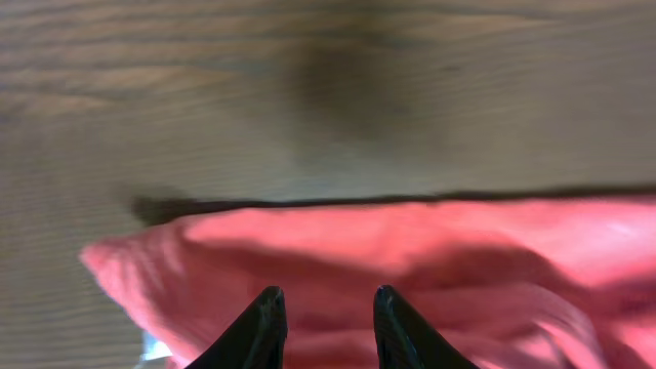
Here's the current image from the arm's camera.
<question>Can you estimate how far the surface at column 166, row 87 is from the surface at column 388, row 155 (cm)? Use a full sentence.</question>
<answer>Between the surface at column 388, row 155 and the surface at column 166, row 87, the distance is 14.4 centimeters.</answer>
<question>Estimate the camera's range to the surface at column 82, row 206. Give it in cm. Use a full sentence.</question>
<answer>The depth at the surface at column 82, row 206 is 21.2 centimeters.</answer>
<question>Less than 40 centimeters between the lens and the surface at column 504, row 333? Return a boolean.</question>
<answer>true</answer>
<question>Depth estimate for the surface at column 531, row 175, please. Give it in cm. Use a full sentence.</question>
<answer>The camera sees the surface at column 531, row 175 at a depth of 20.3 centimeters.</answer>
